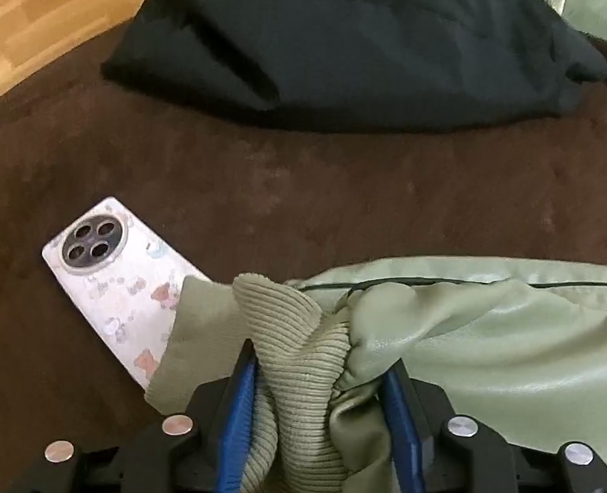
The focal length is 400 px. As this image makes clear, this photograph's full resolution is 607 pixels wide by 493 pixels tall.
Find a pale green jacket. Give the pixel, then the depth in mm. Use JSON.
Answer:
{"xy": [604, 362], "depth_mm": 133}

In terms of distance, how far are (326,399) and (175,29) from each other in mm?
438

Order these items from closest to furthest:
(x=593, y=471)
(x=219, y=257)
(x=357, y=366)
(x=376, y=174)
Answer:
(x=593, y=471)
(x=357, y=366)
(x=219, y=257)
(x=376, y=174)

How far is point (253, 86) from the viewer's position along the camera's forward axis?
1.112 feet

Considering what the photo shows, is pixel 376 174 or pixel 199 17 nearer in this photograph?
pixel 376 174

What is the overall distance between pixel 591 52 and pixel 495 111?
0.644ft

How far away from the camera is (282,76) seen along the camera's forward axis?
0.324 meters

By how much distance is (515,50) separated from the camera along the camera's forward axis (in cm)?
35.4

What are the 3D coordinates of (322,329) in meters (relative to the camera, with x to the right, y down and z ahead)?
(0.005, 0.023, 0.108)

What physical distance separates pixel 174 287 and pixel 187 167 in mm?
123

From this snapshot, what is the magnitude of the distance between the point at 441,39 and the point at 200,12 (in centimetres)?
25.3

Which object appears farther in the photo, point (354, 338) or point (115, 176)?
point (115, 176)

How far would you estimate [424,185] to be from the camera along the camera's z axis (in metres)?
0.301

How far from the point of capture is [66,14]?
0.492 metres

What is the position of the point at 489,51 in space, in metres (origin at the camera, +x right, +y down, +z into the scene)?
(0.192, -0.204, 0.347)

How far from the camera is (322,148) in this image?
1.088 ft

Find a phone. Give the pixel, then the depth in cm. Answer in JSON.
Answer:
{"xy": [117, 278], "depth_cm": 24.6}

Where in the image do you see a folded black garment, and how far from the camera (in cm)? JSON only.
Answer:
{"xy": [351, 32], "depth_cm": 33.8}

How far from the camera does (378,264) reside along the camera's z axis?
22.8cm

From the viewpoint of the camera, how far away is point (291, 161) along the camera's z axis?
0.323 m
